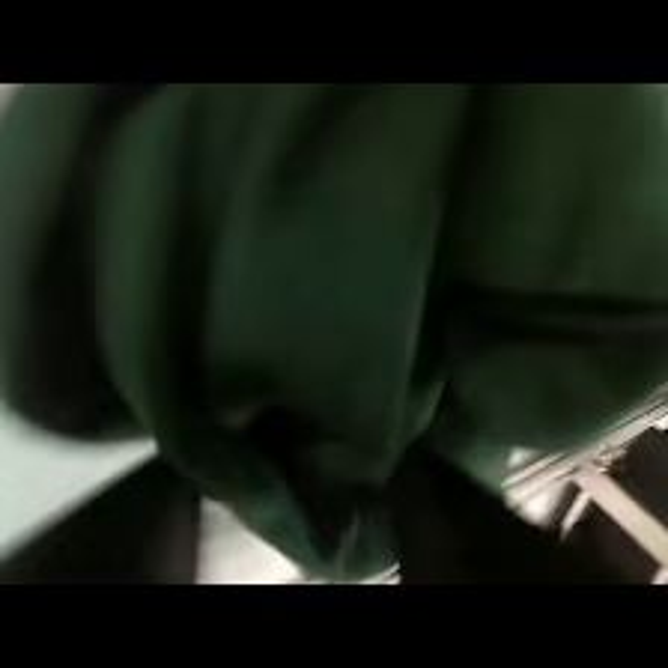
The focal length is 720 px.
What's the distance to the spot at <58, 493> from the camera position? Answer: It's about 7.7 in away.
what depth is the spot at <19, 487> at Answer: Somewhere near 7.3 in.
